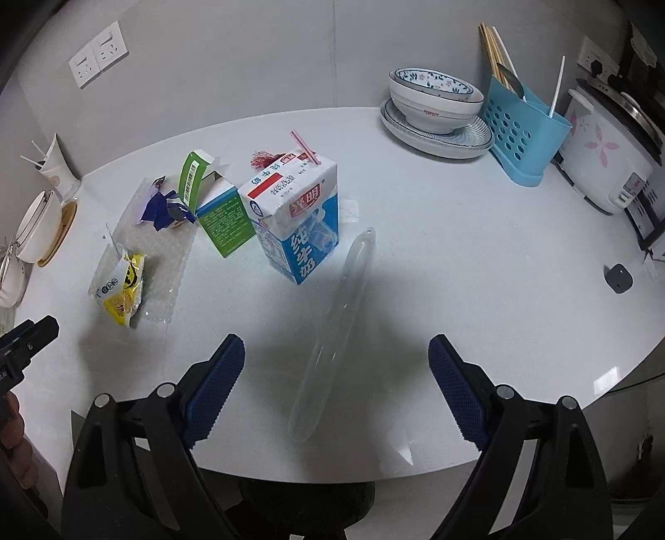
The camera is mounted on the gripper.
> In terms of depth, which comes first from the camera: the point at (180, 135) or the point at (231, 169)?
The nearer one is the point at (231, 169).
> In terms of depth, which comes first from the camera: the point at (412, 303) or the point at (389, 112)?
The nearer one is the point at (412, 303).
> In terms of depth, which comes first from the camera: the point at (496, 82) or the point at (548, 170)?
The nearer one is the point at (496, 82).
> camera to the point at (189, 89) distance pls
In millimetres, please. No need to be exact.
Its depth is about 329 millimeters.
